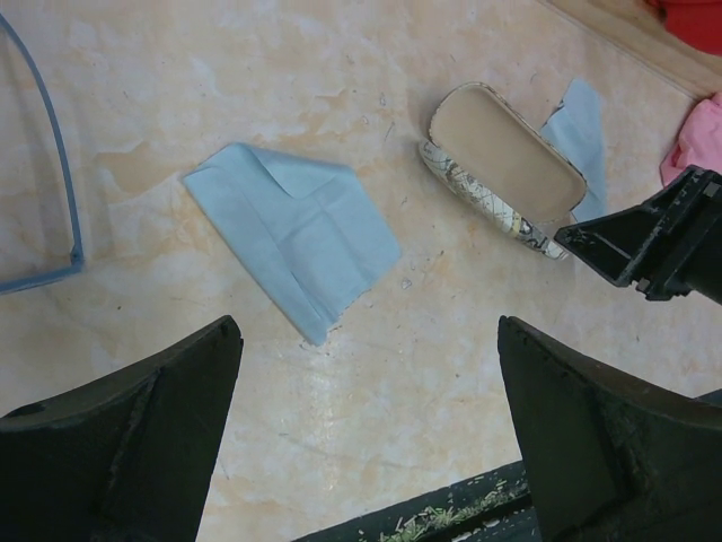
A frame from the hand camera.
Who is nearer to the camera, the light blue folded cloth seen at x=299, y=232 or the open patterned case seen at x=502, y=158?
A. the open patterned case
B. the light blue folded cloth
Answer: B
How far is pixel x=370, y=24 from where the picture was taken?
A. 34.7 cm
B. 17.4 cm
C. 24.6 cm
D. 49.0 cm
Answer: A
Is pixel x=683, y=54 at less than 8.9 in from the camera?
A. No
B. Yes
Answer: A
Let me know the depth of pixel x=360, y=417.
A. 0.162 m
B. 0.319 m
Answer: B
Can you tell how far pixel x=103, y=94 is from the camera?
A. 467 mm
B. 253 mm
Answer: B
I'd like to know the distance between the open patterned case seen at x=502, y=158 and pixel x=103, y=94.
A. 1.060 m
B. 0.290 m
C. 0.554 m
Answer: B
